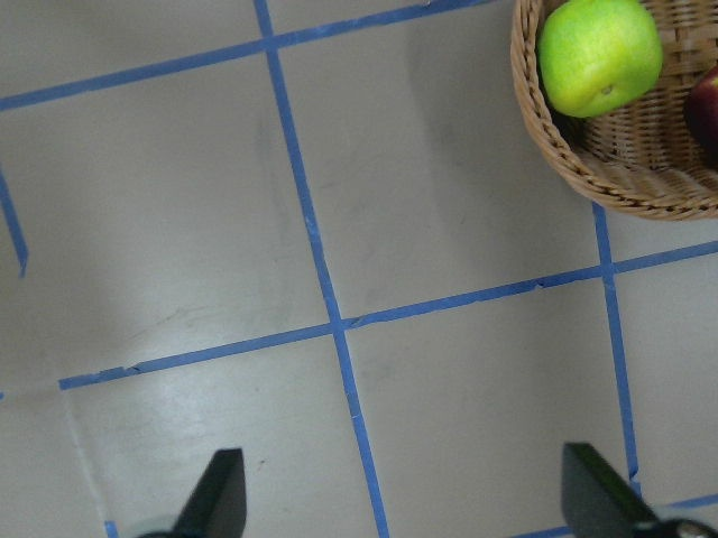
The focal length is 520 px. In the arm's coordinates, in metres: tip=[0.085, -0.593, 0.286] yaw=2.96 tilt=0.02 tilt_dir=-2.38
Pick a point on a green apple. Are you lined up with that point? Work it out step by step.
Green apple: at (597, 54)
Going straight down, the gripper lands at: (373, 304)
Gap right in the picture ≈ 0.149 m
Gap up in the picture ≈ 0.178 m
Picture right, in the arm's axes = (cos(yaw), sin(yaw)) = (cos(2.96), sin(2.96)) = (-0.984, 0.181)
Picture up, in the arm's axes = (-sin(yaw), cos(yaw)) = (-0.181, -0.984)
Move = gap right × picture right + gap up × picture up = 0.149 × (-0.984, 0.181) + 0.178 × (-0.181, -0.984) = (-0.179, -0.148) m
Target = tip + move = (0.085, -0.593) + (-0.179, -0.148) = (-0.094, -0.741) m
Length of the move = √((-0.179)² + (-0.148)²) = 0.232 m
Lined up (within 0.02 m)? 0.232 ≥ 0.02, so no
